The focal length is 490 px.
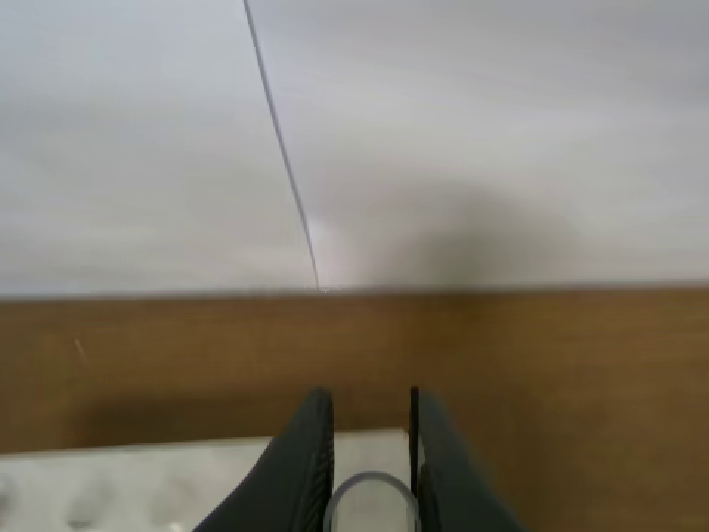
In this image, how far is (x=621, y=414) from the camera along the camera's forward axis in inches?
9.47

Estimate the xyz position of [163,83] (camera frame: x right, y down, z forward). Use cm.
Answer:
(-8.2, -7.9, 21.1)

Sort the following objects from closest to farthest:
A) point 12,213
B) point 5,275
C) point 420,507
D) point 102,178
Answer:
point 420,507 → point 102,178 → point 12,213 → point 5,275

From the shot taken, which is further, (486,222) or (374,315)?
(374,315)

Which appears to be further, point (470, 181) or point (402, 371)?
point (402, 371)

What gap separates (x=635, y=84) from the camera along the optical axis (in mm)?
199

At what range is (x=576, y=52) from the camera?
0.19 meters

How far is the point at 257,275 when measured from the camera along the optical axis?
29.9 centimetres

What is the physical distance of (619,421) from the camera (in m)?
0.24

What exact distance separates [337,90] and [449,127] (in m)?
0.05

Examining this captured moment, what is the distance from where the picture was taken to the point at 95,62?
0.21m

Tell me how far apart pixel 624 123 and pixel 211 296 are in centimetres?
25.1

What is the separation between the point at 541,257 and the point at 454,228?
2.30 inches

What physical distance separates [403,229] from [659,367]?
157 millimetres

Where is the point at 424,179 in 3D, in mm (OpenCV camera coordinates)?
(36, -43, 243)

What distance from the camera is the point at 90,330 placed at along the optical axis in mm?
312

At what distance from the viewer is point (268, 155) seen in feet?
0.77

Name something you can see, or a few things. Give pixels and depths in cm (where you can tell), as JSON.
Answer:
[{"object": "clear test tube", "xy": [372, 501]}, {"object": "pale wall", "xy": [567, 133], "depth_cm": 21.9}]
